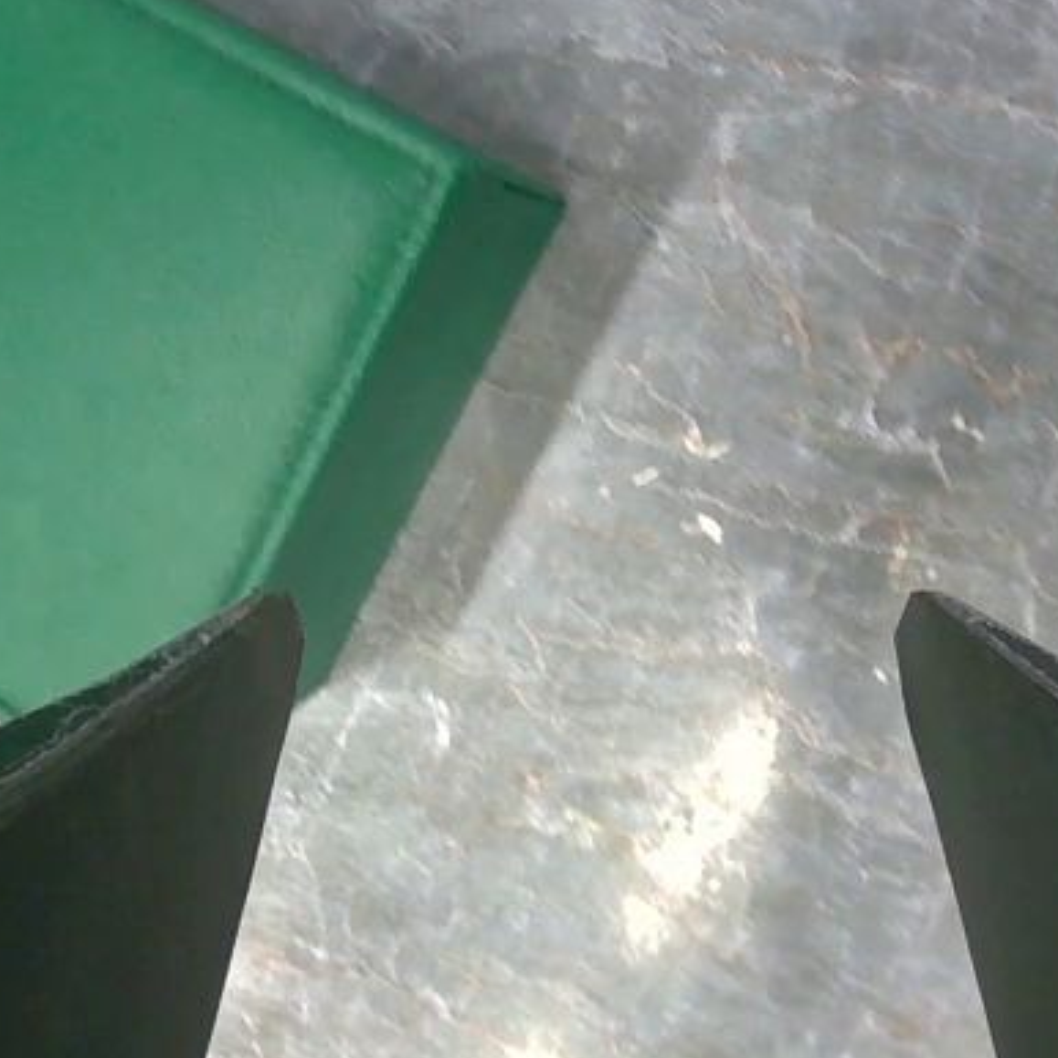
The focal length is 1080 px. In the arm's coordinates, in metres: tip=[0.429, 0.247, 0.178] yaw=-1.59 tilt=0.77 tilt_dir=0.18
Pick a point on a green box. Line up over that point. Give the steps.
Green box: pixel (124, 313)
Where the gripper would land: (707, 475)
Offset right in the picture ≈ -0.120 m
Offset up in the picture ≈ 0.046 m
Picture right, in the arm's axes = (cos(yaw), sin(yaw)) = (cos(-1.59), sin(-1.59)) = (-0.019, -1.000)
Picture up, in the arm's axes = (-sin(yaw), cos(yaw)) = (1.000, -0.019)
Move = offset right × picture right + offset up × picture up = -0.120 × (-0.019, -1.000) + 0.046 × (1.000, -0.019) = (0.048, 0.119) m
Goal = tip + move = (0.429, 0.247) + (0.048, 0.119) = (0.477, 0.366) m
Distance to move = √(0.048² + 0.119²) = 0.128 m
Lined up to begin with (within 0.02 m)? 0.128 ≥ 0.02, so no
